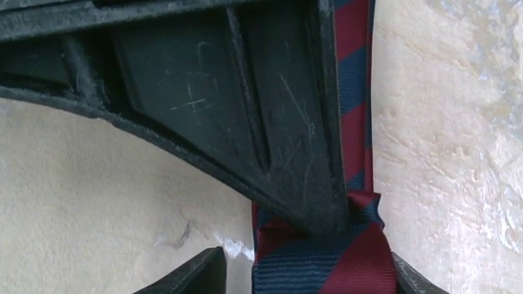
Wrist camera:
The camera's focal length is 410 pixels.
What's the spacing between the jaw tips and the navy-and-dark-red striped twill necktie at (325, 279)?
approx. 36 millimeters
